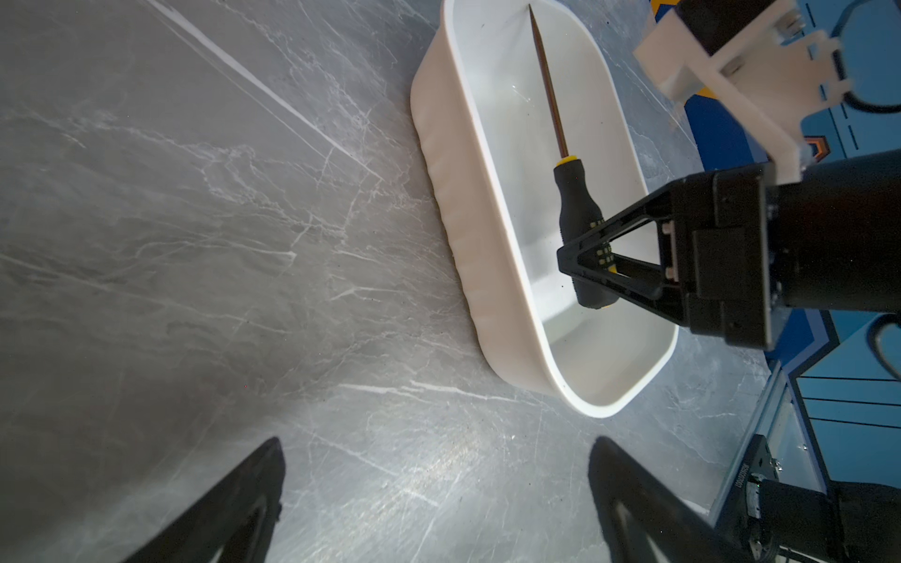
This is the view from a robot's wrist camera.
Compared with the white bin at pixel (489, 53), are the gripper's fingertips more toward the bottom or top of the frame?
bottom

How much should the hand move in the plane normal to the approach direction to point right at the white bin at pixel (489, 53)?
3.3 cm right / 12.1 cm up

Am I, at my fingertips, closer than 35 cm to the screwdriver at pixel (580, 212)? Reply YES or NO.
YES

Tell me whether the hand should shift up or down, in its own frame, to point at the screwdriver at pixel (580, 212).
up

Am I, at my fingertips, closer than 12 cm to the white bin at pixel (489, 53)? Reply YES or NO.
NO

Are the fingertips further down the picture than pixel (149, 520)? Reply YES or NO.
NO

